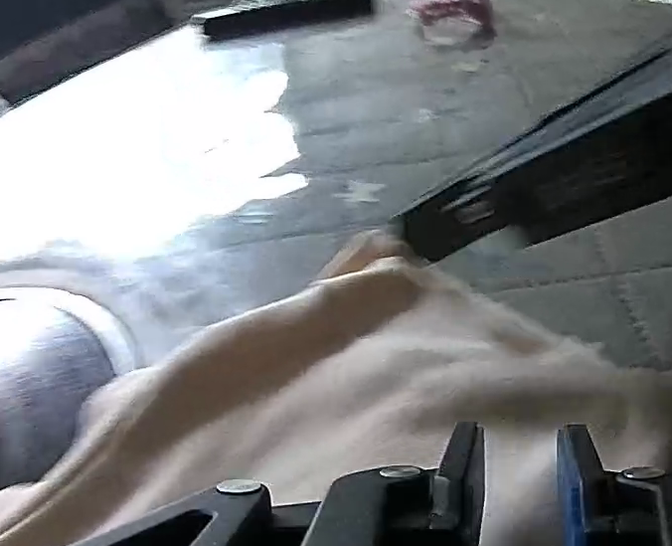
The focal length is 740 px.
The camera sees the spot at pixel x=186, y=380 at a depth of 0.23 m.
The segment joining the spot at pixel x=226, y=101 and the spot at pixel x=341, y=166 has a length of 0.15 m.
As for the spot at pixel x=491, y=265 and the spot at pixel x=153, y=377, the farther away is the spot at pixel x=491, y=265.
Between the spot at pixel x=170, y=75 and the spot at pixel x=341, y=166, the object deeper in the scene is the spot at pixel x=170, y=75.
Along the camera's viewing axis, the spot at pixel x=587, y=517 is 0.10 m out.
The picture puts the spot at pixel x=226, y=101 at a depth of 0.50 m.
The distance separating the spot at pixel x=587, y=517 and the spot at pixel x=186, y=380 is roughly 0.16 m.
